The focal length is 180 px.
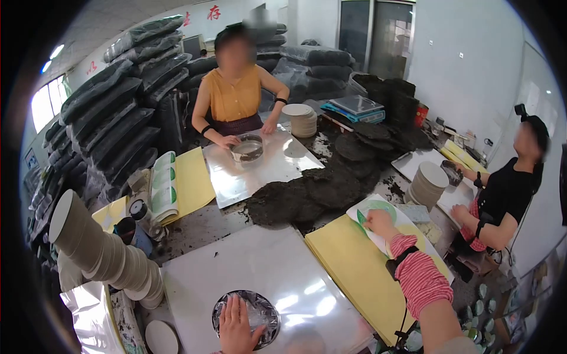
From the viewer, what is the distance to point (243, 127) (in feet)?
3.368

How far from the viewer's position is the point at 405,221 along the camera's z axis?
561mm

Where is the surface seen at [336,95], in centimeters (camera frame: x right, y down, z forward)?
(53.7, -122.9, 225.3)

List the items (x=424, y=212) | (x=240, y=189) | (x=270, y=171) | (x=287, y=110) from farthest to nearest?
(x=287, y=110)
(x=270, y=171)
(x=240, y=189)
(x=424, y=212)

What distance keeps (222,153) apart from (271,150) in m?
0.278

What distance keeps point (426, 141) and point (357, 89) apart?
0.858 meters

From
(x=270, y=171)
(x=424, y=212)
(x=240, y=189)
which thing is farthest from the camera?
(x=270, y=171)

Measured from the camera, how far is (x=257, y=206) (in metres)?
0.648

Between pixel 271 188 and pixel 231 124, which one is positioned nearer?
pixel 271 188

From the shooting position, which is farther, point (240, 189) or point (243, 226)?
point (240, 189)

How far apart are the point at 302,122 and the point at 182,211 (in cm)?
75.3

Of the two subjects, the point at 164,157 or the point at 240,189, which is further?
the point at 164,157

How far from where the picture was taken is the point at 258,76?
937 mm

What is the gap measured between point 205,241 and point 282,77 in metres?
1.805

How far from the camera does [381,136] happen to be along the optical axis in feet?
2.589

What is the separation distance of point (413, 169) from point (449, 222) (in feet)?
1.179

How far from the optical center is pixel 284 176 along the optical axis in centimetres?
78.8

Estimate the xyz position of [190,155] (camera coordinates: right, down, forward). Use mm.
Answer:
(-611, -168, 909)

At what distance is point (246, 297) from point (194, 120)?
3.168 feet

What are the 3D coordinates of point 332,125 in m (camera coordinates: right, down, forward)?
(0.226, -0.380, 1.111)

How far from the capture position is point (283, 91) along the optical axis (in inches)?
41.46

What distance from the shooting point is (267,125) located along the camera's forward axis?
3.375 ft

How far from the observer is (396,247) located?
0.401 metres
